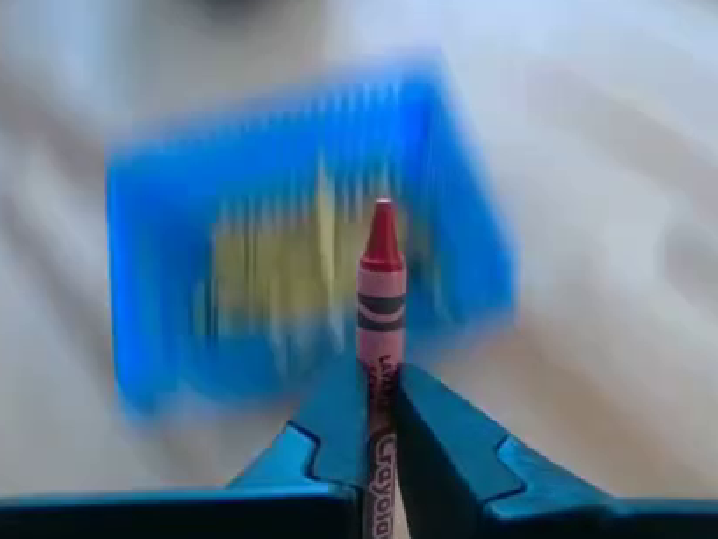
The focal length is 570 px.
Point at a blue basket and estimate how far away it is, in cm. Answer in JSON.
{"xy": [241, 197], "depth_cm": 28.0}
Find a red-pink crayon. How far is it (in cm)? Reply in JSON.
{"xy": [381, 287], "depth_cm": 9.3}
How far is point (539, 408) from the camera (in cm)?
23.6
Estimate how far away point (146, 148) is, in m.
0.254
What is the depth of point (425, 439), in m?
0.077
